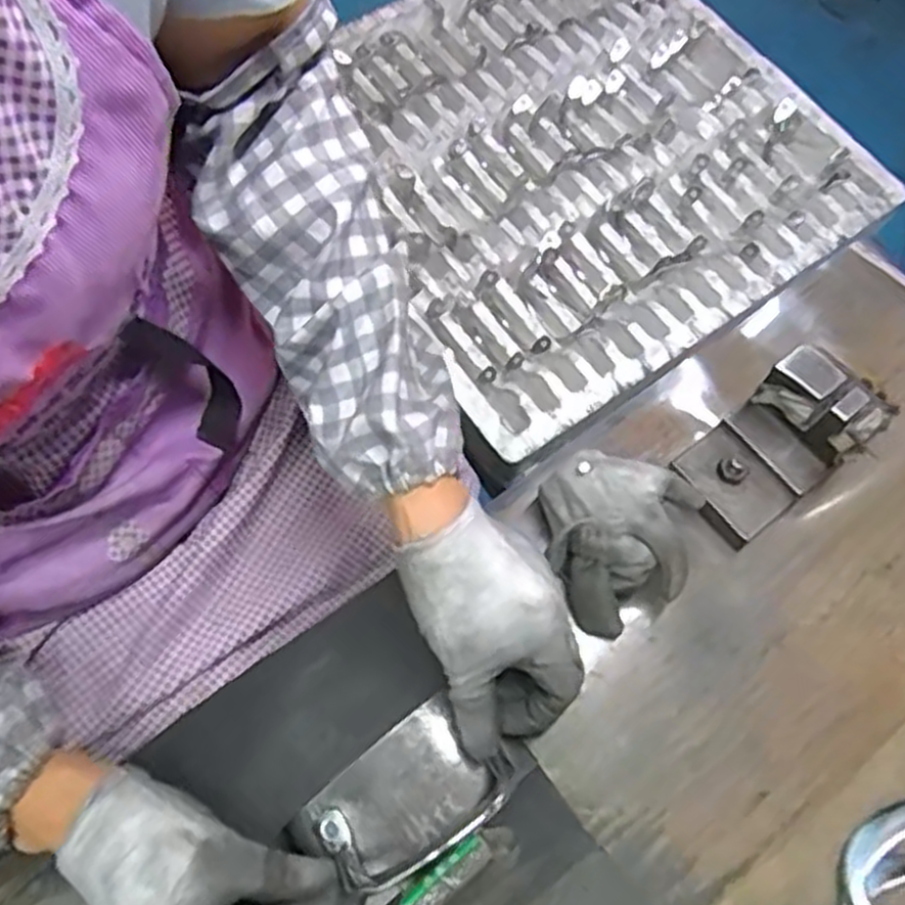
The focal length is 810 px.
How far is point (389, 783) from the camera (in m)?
0.381
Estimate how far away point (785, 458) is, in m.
0.427
